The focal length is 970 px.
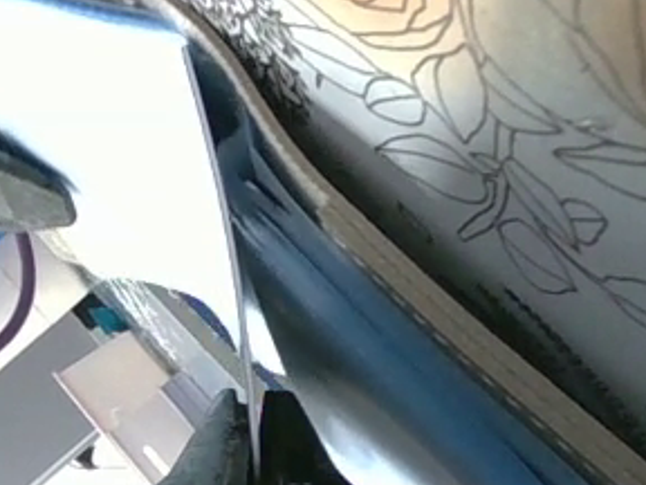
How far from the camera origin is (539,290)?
0.311 feet

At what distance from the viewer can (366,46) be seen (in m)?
0.088

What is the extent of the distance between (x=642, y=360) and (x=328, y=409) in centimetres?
5.2

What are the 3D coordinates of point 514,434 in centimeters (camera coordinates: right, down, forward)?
(2.0, 2.1, 10.4)

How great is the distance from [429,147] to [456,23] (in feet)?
0.065

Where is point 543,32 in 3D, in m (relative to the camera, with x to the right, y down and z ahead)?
(0.015, -0.014, 0.066)

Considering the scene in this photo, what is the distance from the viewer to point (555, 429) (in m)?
0.098

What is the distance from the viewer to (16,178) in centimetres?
17.7

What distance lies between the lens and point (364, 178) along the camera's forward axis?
11.2cm

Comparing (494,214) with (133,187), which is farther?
(133,187)

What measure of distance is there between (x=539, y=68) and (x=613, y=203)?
1.2 cm

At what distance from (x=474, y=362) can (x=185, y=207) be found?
0.070 meters

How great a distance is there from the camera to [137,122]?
14.5cm

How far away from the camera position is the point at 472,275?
106mm

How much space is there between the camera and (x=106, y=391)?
25.44 inches

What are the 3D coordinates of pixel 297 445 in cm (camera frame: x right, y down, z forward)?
(-0.3, 2.4, 11.3)

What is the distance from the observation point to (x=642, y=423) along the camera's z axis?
9.7 centimetres

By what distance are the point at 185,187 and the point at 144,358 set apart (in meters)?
0.524
